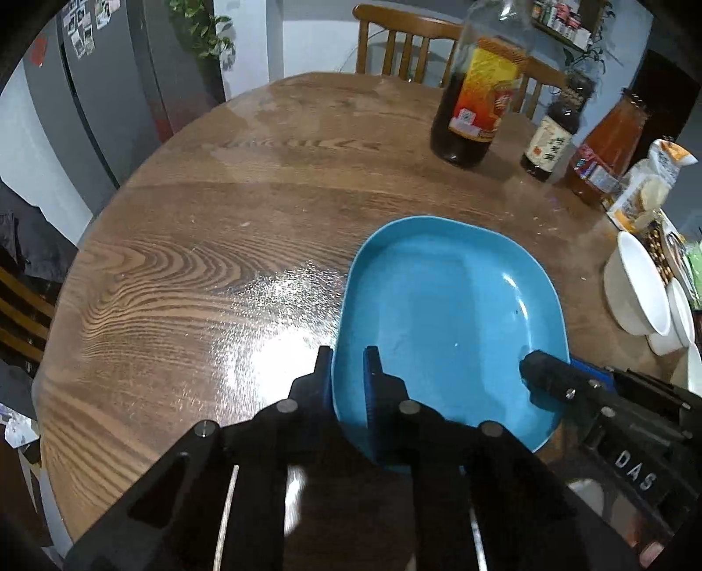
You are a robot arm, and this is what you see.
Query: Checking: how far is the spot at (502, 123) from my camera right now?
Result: It's 323 millimeters away.
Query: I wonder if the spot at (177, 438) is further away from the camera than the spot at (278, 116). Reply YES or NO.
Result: NO
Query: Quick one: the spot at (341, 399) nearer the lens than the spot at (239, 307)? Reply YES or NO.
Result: YES
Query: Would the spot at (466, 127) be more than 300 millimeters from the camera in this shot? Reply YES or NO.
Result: NO
